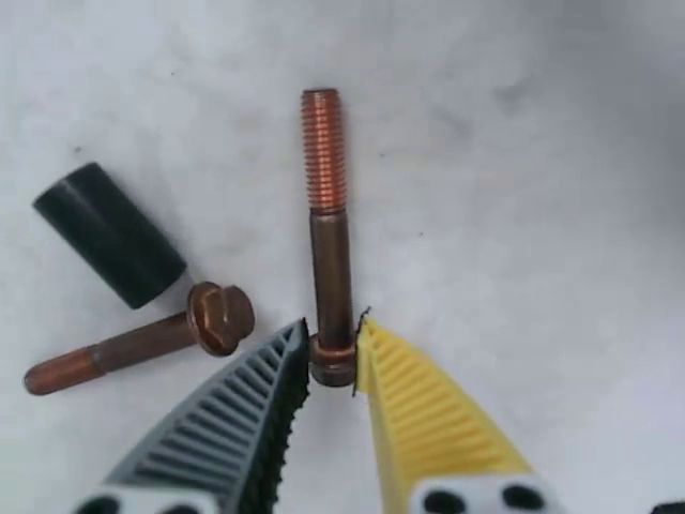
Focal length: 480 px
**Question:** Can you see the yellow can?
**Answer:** no

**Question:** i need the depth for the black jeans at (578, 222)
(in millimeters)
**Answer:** not found

